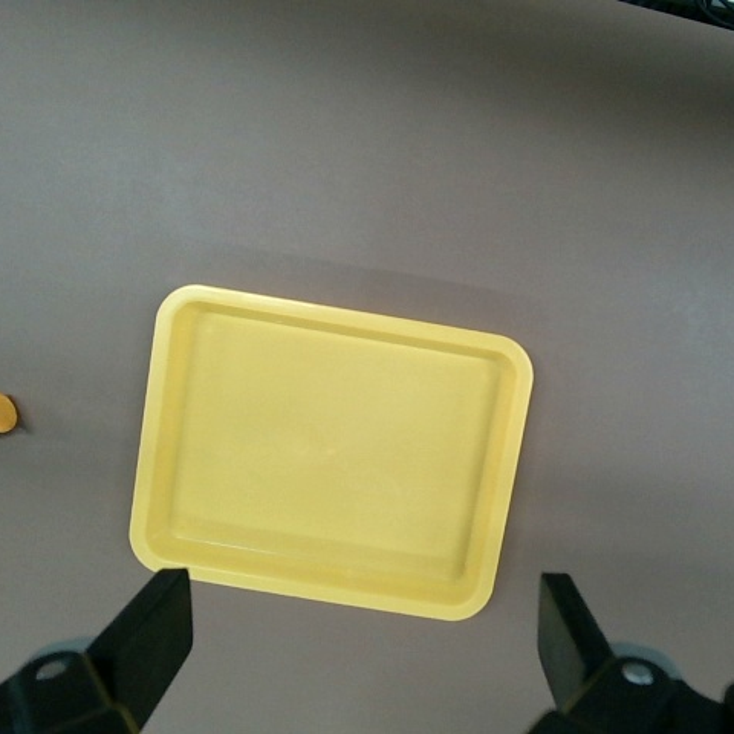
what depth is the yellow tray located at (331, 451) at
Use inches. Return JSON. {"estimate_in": 21.7}
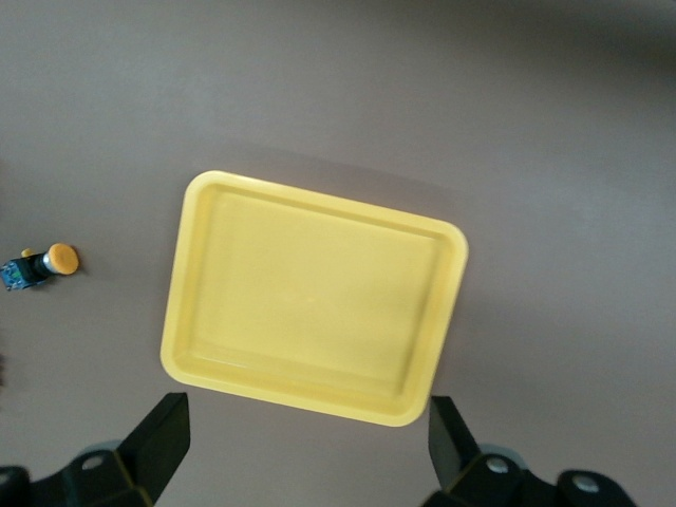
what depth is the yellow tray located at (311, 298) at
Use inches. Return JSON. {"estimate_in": 20.2}
